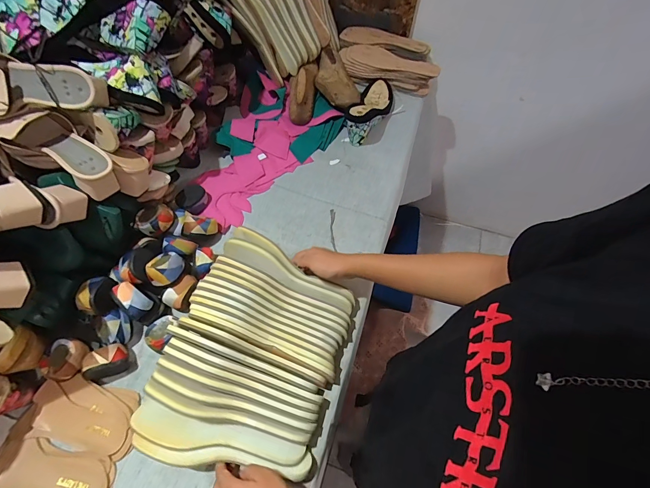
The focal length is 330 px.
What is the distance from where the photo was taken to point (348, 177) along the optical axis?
0.732m

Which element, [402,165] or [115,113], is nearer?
[115,113]

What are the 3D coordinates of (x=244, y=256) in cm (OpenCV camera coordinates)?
(-13.5, 2.1, 54.6)

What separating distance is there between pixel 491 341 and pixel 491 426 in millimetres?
52

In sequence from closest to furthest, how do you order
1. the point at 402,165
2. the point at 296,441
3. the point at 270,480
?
the point at 270,480 < the point at 296,441 < the point at 402,165

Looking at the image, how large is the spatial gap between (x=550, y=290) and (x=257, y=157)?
25.27 inches

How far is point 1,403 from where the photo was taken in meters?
0.448

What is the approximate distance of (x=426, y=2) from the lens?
0.742m

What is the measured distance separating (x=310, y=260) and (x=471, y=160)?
2.614 feet

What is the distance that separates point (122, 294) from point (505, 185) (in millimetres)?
1157

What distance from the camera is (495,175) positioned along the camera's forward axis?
110.0 centimetres

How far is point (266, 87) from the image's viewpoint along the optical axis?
2.726 ft

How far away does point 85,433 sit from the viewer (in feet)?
1.604

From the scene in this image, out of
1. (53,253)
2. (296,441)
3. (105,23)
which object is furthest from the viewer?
(105,23)

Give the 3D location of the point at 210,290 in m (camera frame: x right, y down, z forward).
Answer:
(-0.180, 0.074, 0.511)

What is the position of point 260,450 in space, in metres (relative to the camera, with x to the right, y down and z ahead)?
(-0.089, 0.284, 0.449)

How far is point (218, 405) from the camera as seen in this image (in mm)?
451

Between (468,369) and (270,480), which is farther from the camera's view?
(270,480)

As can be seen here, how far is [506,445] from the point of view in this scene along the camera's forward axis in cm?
18.3

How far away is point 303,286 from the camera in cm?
55.8

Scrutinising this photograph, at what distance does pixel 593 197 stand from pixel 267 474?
1.221m

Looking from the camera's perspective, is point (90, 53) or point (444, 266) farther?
point (90, 53)

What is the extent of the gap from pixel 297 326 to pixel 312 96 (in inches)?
22.51
